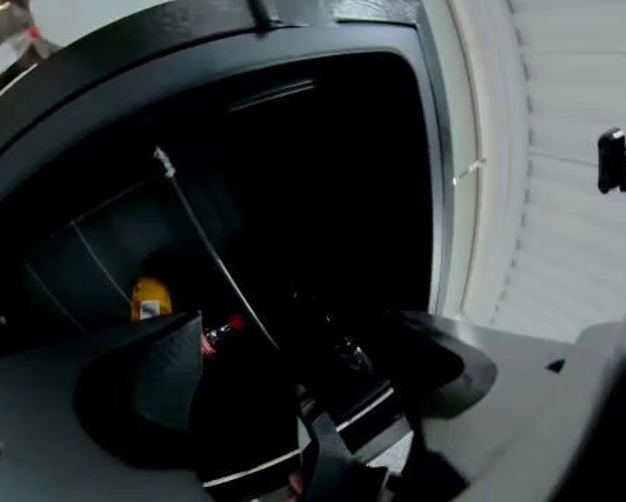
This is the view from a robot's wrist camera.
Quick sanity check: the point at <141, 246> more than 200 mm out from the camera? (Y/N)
Y
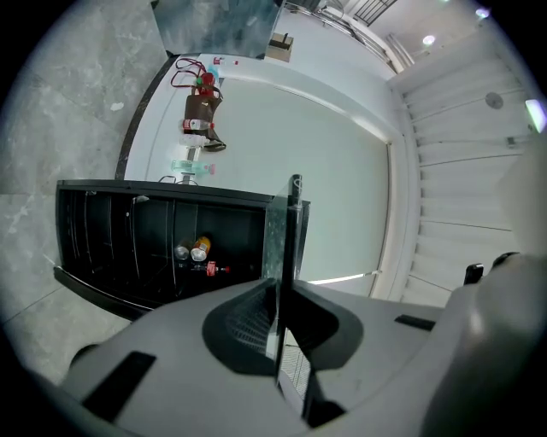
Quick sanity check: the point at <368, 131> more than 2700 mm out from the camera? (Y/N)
N
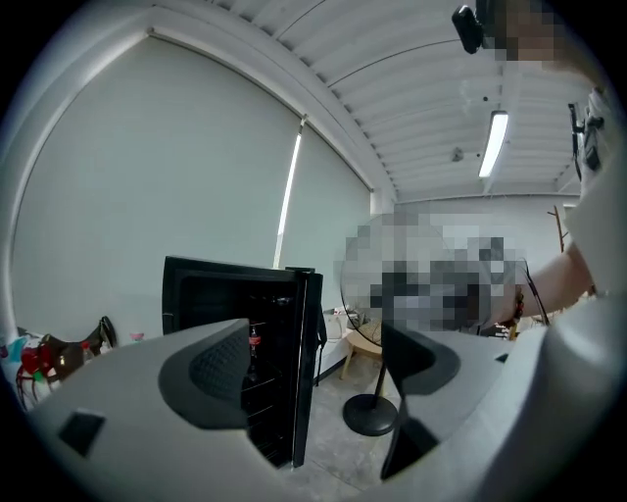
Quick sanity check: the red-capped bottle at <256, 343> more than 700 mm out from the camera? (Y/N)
N
